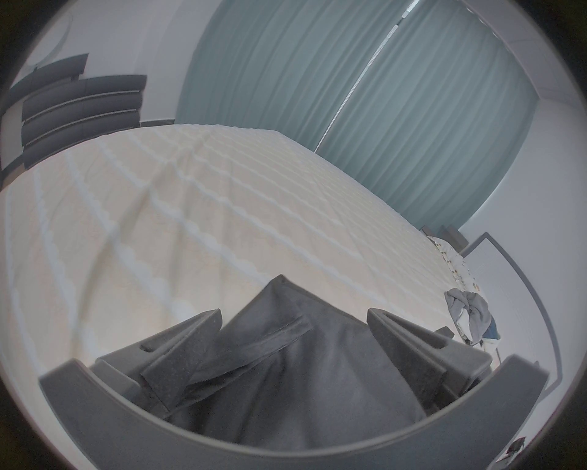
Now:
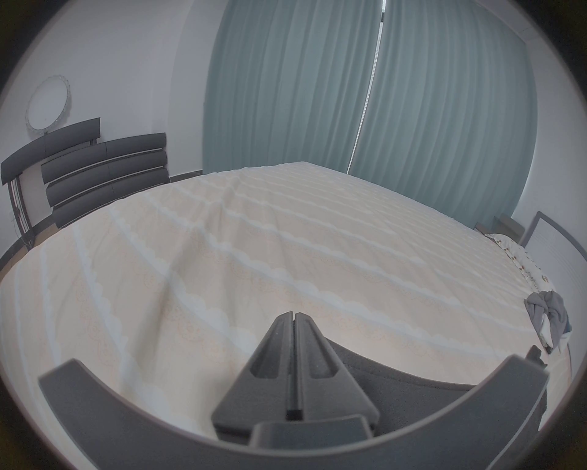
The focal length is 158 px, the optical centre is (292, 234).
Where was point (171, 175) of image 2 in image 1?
[141, 120]
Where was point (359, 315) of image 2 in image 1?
[270, 232]
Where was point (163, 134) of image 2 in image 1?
[144, 76]
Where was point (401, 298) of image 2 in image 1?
[308, 235]
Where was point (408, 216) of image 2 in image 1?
[351, 196]
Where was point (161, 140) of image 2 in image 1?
[141, 82]
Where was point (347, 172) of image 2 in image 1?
[315, 150]
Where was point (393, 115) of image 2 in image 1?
[372, 110]
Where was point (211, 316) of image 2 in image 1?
[174, 212]
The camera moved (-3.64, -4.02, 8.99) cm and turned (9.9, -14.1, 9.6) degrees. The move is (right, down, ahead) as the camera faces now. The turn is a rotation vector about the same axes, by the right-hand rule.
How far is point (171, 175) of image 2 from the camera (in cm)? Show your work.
In image 1: (141, 120)
Lens distortion: too large to triangulate
Depth by eye ≈ 141.0 cm
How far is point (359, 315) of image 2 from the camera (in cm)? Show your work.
In image 1: (270, 232)
Lens distortion: too large to triangulate
Depth by eye ≈ 13.6 cm
